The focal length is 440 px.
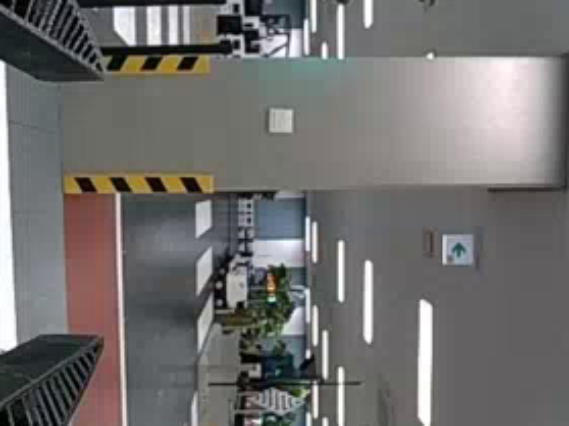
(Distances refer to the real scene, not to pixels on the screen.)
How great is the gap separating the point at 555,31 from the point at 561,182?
0.843 m

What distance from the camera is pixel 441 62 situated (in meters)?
2.344

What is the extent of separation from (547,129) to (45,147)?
2.586 m

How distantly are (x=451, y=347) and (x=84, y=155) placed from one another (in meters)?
3.346

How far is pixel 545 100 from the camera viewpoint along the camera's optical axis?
236.8cm

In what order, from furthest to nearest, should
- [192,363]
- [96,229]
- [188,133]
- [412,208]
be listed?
[192,363] > [412,208] > [96,229] > [188,133]

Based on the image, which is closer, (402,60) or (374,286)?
(402,60)

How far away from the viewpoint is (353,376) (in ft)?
25.471

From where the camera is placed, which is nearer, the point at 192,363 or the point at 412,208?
the point at 412,208

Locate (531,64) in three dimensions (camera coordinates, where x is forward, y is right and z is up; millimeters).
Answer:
(2358, 1302, 789)

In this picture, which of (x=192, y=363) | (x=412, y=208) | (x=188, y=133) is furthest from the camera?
(x=192, y=363)

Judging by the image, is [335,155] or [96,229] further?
[96,229]

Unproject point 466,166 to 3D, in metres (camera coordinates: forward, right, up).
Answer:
(2.366, 0.958, 0.249)

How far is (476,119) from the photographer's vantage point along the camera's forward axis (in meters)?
2.358

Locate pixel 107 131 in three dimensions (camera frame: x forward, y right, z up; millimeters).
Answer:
(2282, -936, 431)

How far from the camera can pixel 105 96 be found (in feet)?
7.461

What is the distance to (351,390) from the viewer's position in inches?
307.11

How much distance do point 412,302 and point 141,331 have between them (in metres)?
2.867

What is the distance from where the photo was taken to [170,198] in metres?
5.078

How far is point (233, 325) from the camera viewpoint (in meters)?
8.987

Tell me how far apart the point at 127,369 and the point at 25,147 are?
86.19 inches

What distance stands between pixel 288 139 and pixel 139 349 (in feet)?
8.300

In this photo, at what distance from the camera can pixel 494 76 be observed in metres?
2.354
